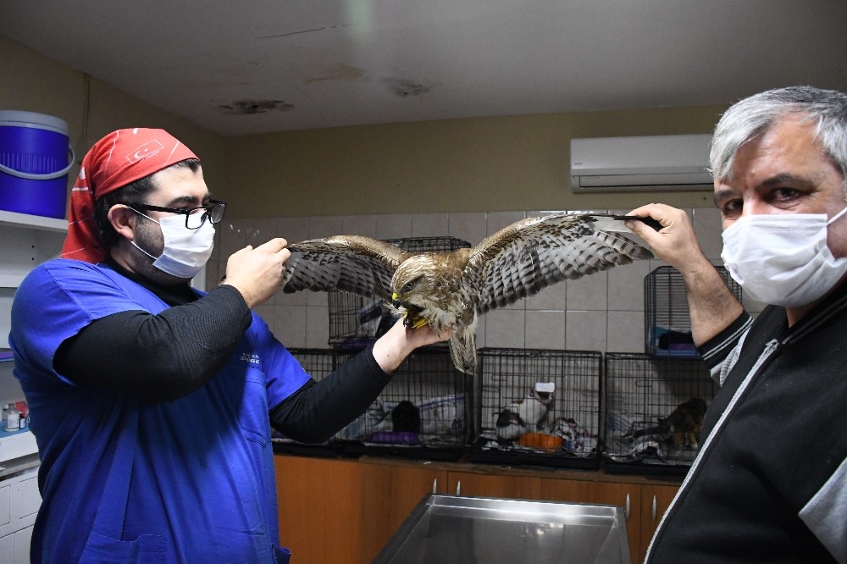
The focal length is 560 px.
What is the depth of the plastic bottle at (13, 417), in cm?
243.0
